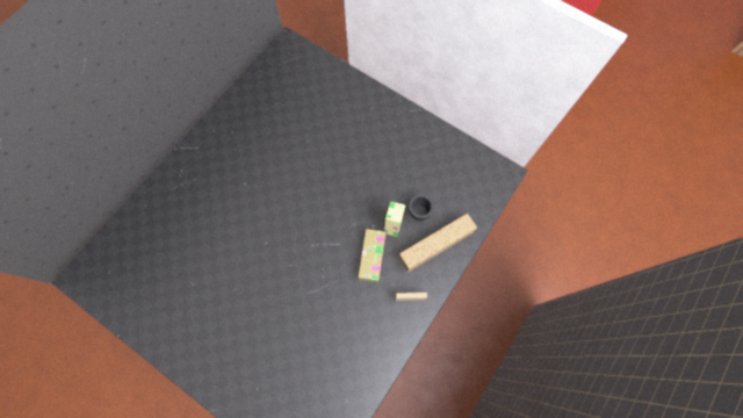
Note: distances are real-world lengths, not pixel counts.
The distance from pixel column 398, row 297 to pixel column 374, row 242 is 11.8 centimeters.
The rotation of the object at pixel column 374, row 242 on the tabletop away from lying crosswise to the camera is 81°.
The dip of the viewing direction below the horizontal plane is 72°.
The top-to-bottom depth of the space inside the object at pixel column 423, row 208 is 3.9 centimeters.
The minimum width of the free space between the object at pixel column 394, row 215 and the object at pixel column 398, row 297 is 11.8 centimeters.
